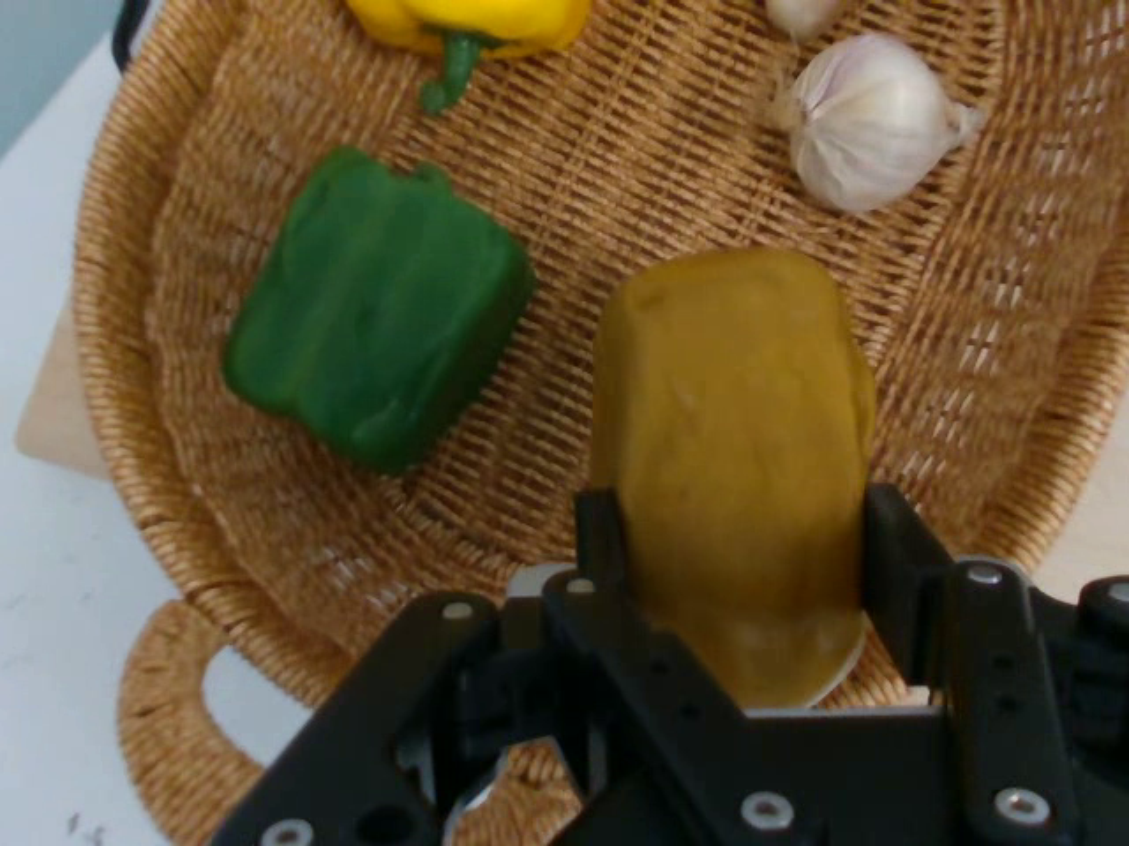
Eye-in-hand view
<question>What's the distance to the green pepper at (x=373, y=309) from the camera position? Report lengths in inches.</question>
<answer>around 10.9 inches</answer>
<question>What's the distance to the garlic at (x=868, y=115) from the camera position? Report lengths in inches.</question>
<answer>around 11.6 inches</answer>
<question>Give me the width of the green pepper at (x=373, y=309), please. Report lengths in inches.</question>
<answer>around 2.8 inches</answer>
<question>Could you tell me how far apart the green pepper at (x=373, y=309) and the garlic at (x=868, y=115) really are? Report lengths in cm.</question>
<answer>around 14.5 centimeters</answer>
